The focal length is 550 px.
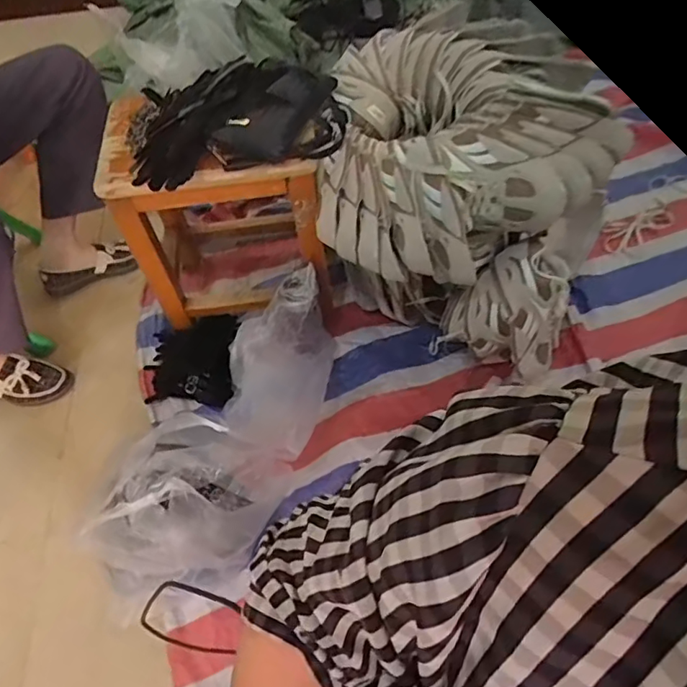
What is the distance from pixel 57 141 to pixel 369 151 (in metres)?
0.658

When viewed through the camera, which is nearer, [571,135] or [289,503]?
[571,135]

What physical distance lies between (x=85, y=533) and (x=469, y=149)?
2.368 ft

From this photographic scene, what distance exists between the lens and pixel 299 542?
1.238ft

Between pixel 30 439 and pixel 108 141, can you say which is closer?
pixel 108 141

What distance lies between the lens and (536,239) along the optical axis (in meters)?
0.814

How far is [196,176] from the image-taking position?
2.544 ft

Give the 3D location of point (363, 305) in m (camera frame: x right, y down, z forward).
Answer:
(0.040, -0.077, 1.110)

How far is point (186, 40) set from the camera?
1.060 m

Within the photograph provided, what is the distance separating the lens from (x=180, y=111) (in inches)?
32.06

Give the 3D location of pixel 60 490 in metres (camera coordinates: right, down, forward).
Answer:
(-0.516, 0.267, 0.999)

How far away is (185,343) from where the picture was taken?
107.1 cm

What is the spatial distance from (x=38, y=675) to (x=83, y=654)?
0.213 feet

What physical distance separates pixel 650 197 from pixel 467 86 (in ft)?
1.980

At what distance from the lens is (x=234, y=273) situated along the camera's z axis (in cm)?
127.5

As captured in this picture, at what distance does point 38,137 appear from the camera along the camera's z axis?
3.454ft

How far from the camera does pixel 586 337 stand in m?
1.010

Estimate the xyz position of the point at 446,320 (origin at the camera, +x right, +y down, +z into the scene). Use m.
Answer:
(0.174, -0.040, 0.937)

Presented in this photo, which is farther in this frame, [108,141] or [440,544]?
[108,141]

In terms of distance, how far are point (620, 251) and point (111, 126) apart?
3.278ft

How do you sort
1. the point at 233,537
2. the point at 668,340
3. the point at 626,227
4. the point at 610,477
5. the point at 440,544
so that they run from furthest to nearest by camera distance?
the point at 626,227 → the point at 668,340 → the point at 233,537 → the point at 440,544 → the point at 610,477

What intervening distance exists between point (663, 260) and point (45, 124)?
4.131 feet

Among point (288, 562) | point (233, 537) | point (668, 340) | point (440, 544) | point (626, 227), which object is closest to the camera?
point (440, 544)
